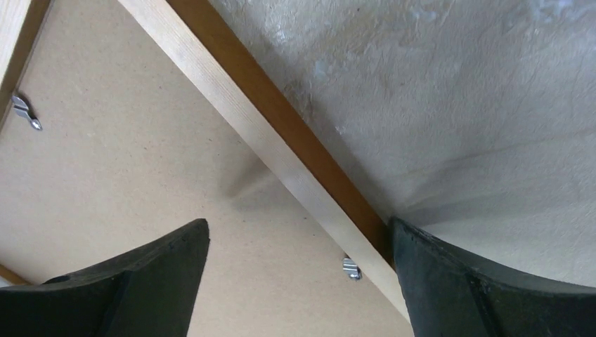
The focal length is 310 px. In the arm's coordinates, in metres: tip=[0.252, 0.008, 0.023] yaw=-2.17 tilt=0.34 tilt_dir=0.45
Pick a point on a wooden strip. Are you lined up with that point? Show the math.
Wooden strip: at (187, 28)
Spot straight below the gripper: (306, 210)
Offset right in the picture ≈ -0.038 m
Offset up in the picture ≈ 0.088 m
Picture right, in the arm's axes = (cos(yaw), sin(yaw)) = (cos(-2.17), sin(-2.17)) = (-0.564, -0.826)
Picture up, in the arm's axes = (-sin(yaw), cos(yaw)) = (0.826, -0.564)
Move = offset right × picture right + offset up × picture up = -0.038 × (-0.564, -0.826) + 0.088 × (0.826, -0.564) = (0.094, -0.018) m
Goal = tip + move = (0.252, 0.008) + (0.094, -0.018) = (0.346, -0.010) m
Length of the move = √(0.094² + (-0.018)²) = 0.096 m
Lined up (within 0.02 m)? 0.096 ≥ 0.02, so no
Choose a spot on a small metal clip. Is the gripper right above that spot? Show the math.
Small metal clip: at (23, 111)
Spot straight below the gripper: (306, 210)
Offset right in the picture ≈ -0.168 m
Offset up in the picture ≈ 0.034 m
Picture right, in the arm's axes = (cos(yaw), sin(yaw)) = (cos(-2.17), sin(-2.17)) = (-0.564, -0.826)
Picture up, in the arm's axes = (-sin(yaw), cos(yaw)) = (0.826, -0.564)
Move = offset right × picture right + offset up × picture up = -0.168 × (-0.564, -0.826) + 0.034 × (0.826, -0.564) = (0.123, 0.120) m
Goal = tip + move = (0.252, 0.008) + (0.123, 0.120) = (0.375, 0.128) m
Length of the move = √(0.123² + 0.120²) = 0.172 m
Lined up (within 0.02 m)? 0.172 ≥ 0.02, so no
